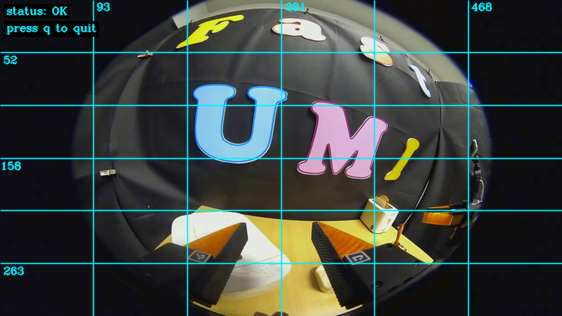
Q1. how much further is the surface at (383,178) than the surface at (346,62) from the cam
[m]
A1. It's 0.185 meters deeper.

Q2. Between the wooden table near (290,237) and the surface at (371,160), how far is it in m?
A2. 0.535 meters

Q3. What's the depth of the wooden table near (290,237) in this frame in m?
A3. Estimated at 0.560 meters.

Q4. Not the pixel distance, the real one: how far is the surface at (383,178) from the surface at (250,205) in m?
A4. Somewhere around 0.680 meters.

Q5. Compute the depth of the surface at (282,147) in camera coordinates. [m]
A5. Estimated at 0.500 meters.

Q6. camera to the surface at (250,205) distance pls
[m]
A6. 0.617 meters.

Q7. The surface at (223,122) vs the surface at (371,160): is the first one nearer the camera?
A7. yes

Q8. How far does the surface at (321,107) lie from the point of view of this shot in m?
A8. Roughly 0.441 meters.

